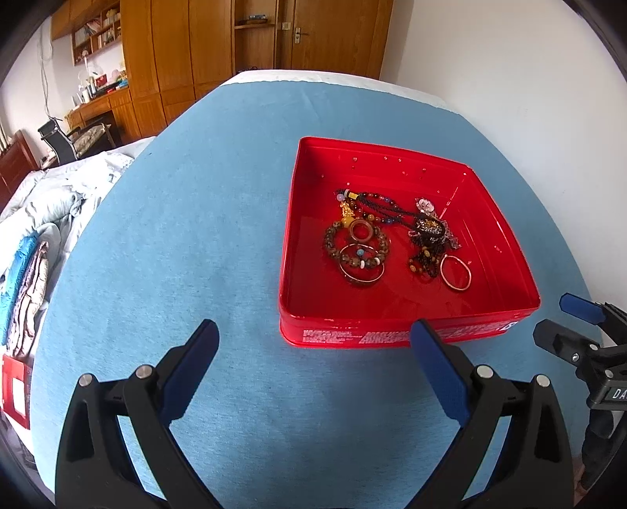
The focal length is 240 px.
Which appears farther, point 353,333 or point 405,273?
point 405,273

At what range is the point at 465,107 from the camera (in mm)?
761

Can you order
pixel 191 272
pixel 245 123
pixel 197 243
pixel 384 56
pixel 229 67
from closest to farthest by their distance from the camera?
1. pixel 191 272
2. pixel 197 243
3. pixel 245 123
4. pixel 229 67
5. pixel 384 56

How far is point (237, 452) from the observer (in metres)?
0.130

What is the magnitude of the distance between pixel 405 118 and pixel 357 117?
0.165m

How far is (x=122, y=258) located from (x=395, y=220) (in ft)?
1.111

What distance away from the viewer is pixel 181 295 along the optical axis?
20.5cm

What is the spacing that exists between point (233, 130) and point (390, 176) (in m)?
0.312

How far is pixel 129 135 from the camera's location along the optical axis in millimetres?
1705

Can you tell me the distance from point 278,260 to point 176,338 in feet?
0.410

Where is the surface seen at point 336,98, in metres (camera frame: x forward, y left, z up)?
(0.575, -0.060, 0.455)

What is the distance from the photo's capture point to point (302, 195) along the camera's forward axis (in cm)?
28.8

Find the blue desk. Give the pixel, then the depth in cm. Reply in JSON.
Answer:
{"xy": [188, 219], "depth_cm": 26.2}

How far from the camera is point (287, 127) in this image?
42.0cm

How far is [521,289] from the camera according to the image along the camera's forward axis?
0.185m

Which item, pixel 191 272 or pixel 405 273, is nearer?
pixel 191 272

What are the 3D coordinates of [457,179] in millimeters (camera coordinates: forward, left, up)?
(299, -212, 117)

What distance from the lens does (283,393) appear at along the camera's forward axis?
164mm
